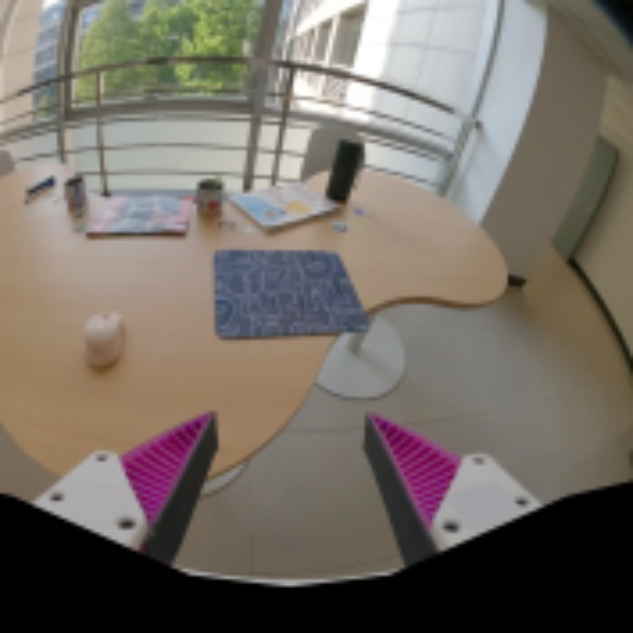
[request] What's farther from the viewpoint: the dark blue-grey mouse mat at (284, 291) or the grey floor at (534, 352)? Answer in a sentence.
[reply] The grey floor is further away.
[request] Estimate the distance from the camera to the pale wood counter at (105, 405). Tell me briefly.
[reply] Approximately 15.3 inches.
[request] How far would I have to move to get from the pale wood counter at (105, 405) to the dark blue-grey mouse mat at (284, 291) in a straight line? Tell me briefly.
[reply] About 16.1 inches apart.
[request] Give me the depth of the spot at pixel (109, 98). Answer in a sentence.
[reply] It's roughly 54.1 inches from the lens.
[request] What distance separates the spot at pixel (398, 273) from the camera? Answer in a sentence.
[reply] The spot at pixel (398, 273) sits about 30.9 inches away.
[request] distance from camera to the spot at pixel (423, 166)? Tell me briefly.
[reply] Somewhere near 87.0 inches.
